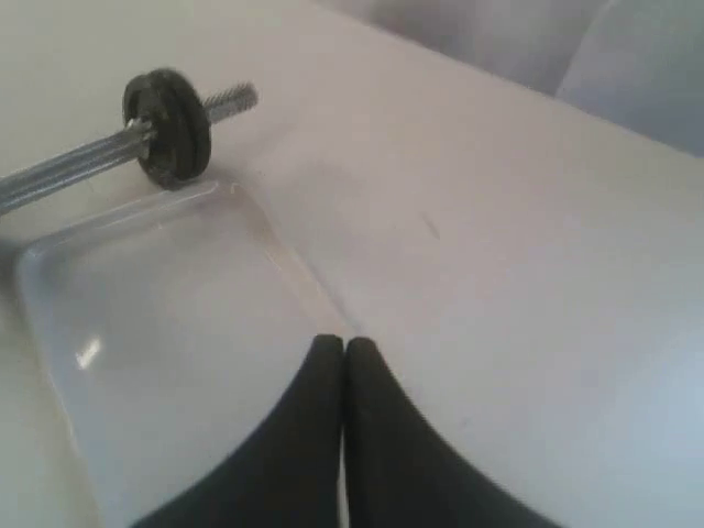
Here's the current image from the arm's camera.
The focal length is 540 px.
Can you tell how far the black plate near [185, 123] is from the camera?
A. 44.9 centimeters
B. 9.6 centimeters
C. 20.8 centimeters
A
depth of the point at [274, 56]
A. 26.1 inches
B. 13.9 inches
A
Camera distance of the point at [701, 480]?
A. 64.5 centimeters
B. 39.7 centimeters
B
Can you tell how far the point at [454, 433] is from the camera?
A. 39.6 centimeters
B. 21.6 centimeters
A
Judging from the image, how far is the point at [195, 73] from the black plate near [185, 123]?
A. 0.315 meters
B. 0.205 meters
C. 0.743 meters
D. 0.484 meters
B
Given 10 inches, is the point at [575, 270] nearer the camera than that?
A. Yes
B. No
B
